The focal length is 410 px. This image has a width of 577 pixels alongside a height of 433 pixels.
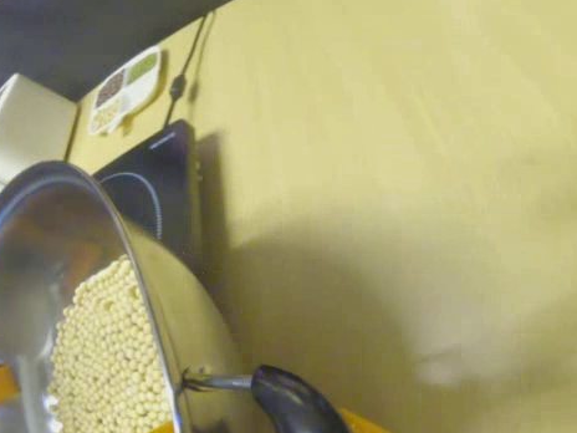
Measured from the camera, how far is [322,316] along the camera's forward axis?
0.30 meters

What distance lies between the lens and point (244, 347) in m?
0.33

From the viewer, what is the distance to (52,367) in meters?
0.25

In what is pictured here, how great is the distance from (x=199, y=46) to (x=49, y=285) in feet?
1.54

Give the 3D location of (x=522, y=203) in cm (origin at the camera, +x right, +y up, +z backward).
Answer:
(17.3, 1.5, -25.9)

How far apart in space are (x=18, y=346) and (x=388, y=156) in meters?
0.35

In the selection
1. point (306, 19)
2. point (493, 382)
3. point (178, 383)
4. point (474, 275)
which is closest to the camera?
point (178, 383)

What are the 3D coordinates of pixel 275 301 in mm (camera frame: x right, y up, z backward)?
(-11, -81, -329)

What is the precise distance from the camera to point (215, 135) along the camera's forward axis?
449mm

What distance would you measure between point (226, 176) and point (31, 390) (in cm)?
30.1

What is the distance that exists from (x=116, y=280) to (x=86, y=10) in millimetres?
567

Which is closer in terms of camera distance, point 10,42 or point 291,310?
point 291,310

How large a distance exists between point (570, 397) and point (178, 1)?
0.74 metres

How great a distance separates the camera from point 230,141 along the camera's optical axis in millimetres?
433

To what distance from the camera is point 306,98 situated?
400mm

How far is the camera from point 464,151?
0.30 m

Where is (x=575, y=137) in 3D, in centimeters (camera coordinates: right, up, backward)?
(22.9, 7.8, -25.3)

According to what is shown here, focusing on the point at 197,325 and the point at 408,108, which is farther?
the point at 408,108

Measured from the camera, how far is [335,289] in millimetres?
308

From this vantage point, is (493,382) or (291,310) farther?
(291,310)

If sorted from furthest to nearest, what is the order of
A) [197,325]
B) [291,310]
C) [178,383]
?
[291,310] > [197,325] > [178,383]

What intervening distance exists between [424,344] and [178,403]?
21.5 centimetres

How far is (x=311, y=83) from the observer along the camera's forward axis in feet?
1.33
